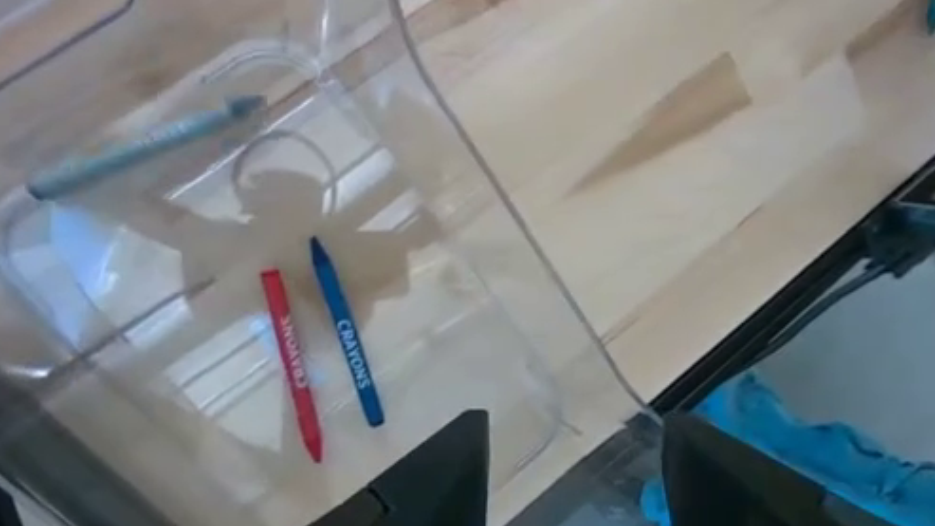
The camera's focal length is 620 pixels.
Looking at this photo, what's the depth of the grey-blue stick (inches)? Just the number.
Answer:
9.4
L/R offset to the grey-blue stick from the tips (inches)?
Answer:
left: 6.3
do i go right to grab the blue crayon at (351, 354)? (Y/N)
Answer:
N
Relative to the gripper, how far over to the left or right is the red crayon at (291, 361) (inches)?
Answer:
left: 4.6
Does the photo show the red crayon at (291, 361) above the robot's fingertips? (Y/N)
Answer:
Y
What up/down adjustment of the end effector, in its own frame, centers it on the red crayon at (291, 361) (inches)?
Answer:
down: 1.9
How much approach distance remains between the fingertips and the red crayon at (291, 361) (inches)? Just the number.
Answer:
6.1
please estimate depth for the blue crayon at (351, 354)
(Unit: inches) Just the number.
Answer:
11.0
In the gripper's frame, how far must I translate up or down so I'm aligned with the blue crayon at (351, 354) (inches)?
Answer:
down: 1.9
